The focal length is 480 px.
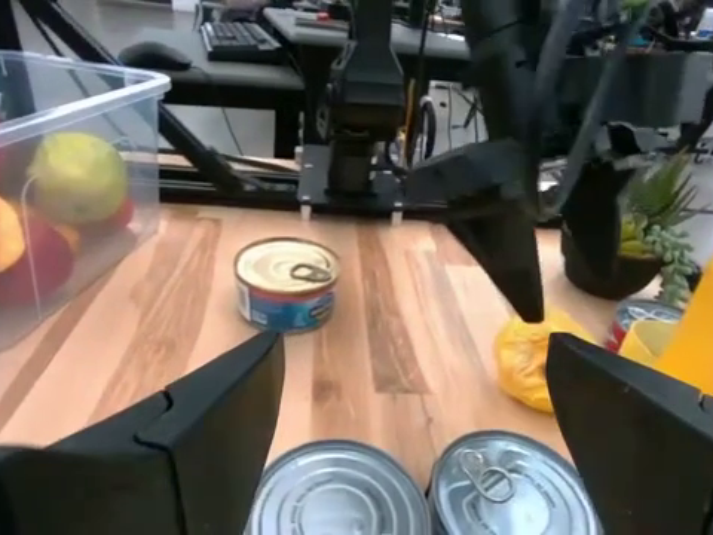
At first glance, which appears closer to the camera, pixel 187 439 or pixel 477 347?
pixel 187 439

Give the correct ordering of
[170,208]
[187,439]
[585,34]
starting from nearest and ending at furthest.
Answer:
1. [187,439]
2. [585,34]
3. [170,208]

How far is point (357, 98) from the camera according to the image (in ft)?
1.62

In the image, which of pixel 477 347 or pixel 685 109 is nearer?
pixel 685 109

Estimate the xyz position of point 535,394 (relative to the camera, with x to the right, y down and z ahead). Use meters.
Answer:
(0.123, 0.087, 0.325)

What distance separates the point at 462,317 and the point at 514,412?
10.9 centimetres

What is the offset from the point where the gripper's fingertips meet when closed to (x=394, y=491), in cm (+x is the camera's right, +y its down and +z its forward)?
(0.5, 9.3, 13.1)

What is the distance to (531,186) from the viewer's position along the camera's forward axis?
0.732 ft

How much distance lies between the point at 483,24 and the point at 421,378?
0.769ft

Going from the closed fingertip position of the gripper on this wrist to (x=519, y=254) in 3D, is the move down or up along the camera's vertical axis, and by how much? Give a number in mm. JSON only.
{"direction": "up", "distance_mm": 26}

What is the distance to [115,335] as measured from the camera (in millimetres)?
363

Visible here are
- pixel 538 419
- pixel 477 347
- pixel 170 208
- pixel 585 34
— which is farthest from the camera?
pixel 170 208

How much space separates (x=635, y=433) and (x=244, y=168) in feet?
2.13

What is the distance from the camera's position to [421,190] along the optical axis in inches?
9.33

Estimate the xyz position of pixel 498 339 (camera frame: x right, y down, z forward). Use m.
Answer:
(0.103, 0.052, 0.346)

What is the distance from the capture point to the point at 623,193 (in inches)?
11.60

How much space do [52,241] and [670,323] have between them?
1.443ft

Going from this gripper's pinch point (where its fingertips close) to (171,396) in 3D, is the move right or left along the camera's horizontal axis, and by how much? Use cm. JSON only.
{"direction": "left", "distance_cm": 4.2}

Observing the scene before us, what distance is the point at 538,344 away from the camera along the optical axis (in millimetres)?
322

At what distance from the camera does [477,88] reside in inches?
10.71

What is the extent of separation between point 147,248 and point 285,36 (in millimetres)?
661

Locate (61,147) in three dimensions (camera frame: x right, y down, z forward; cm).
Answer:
(-20.3, -8.2, 33.7)

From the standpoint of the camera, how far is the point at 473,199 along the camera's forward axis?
0.22 meters

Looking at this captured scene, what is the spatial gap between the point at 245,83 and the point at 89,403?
72.9cm

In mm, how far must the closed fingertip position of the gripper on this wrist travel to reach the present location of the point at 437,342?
292

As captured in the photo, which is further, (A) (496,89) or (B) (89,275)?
(B) (89,275)

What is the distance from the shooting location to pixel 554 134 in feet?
0.81
